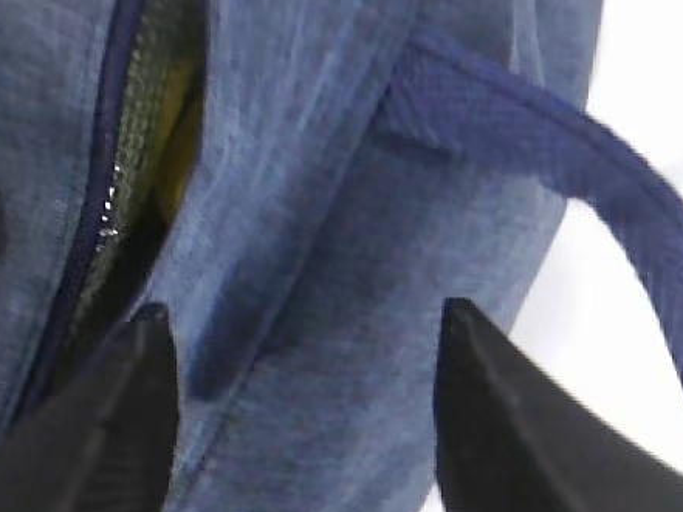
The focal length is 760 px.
camera depth of the spot at [30, 17]: 17.6 centimetres
nearer the camera, the spot at [84, 163] or the spot at [442, 232]: The spot at [442, 232]
depth at the spot at [127, 61]: 18.6 centimetres
the spot at [298, 441] observed depth: 15.7 centimetres
the spot at [56, 201] observed depth: 20.7 centimetres
the spot at [420, 217] depth (from camera): 15.0 centimetres
est. distance the spot at [56, 201] to the spot at [30, 17]: 5.2 centimetres
3D distance between the spot at [84, 163] and the spot at [420, 217]: 10.0 centimetres
